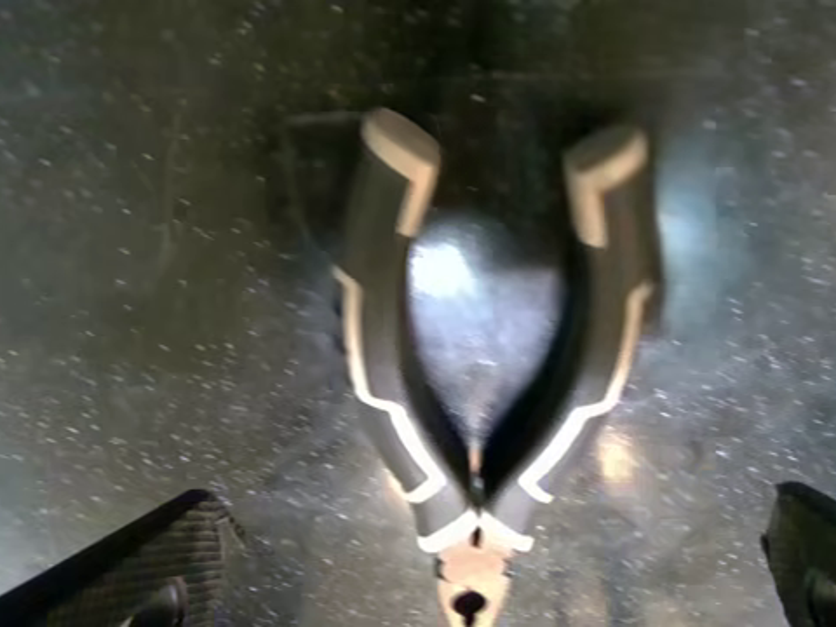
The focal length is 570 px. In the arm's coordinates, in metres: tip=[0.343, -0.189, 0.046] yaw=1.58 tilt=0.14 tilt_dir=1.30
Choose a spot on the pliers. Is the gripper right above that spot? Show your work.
Pliers: at (476, 495)
Where the gripper would land: (470, 396)
Error right in the picture ≈ 0.001 m
Error up in the picture ≈ -0.023 m
Picture right, in the arm's axes = (cos(yaw), sin(yaw)) = (cos(1.58), sin(1.58)) = (-0.009, 1.000)
Picture up, in the arm's axes = (-sin(yaw), cos(yaw)) = (-1.000, -0.009)
Move = error right × picture right + error up × picture up = 0.001 × (-0.009, 1.000) + (-0.023) × (-1.000, -0.009) = (0.023, 0.001) m
Goal = tip + move = (0.343, -0.189) + (0.023, 0.001) = (0.366, -0.188) m
Length of the move = √(0.023² + 0.001²) = 0.023 m
Lined up (within 0.02 m)? 0.023 ≥ 0.02, so no
